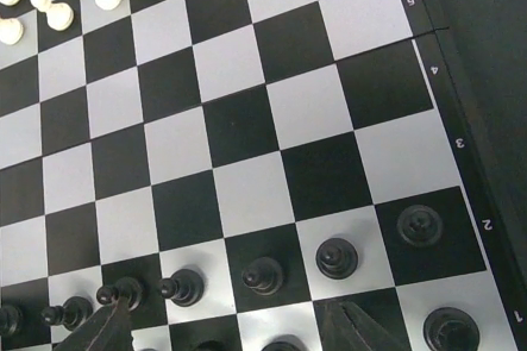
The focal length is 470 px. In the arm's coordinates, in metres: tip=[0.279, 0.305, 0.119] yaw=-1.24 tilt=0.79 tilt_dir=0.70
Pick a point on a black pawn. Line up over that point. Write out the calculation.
Black pawn: pixel (262, 275)
Where the gripper would land: (310, 314)
Offset right in the picture ≈ -0.016 m
Offset up in the picture ≈ 0.014 m
Picture right, in the arm's axes = (cos(yaw), sin(yaw)) = (cos(-1.24), sin(-1.24)) = (0.325, -0.946)
Picture up, in the arm's axes = (-sin(yaw), cos(yaw)) = (0.946, 0.325)
Move = offset right × picture right + offset up × picture up = -0.016 × (0.325, -0.946) + 0.014 × (0.946, 0.325) = (0.008, 0.020) m
New position = tip + move = (0.279, 0.305) + (0.008, 0.020) = (0.287, 0.325) m
Distance to move = √(0.008² + 0.020²) = 0.022 m
Lined up before moving (within 0.02 m)? 0.022 ≥ 0.02, so no
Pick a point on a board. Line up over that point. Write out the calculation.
Board: pixel (262, 106)
Where the gripper would land: (310, 314)
Offset right in the picture ≈ -0.016 m
Offset up in the picture ≈ 0.088 m
Picture right, in the arm's axes = (cos(yaw), sin(yaw)) = (cos(-1.24), sin(-1.24)) = (0.325, -0.946)
Picture up, in the arm's axes = (-sin(yaw), cos(yaw)) = (0.946, 0.325)
Move = offset right × picture right + offset up × picture up = -0.016 × (0.325, -0.946) + 0.088 × (0.946, 0.325) = (0.078, 0.044) m
New position = tip + move = (0.279, 0.305) + (0.078, 0.044) = (0.357, 0.349) m
Distance to move = √(0.078² + 0.044²) = 0.090 m
Lined up before moving (within 0.02 m)? 0.090 ≥ 0.02, so no
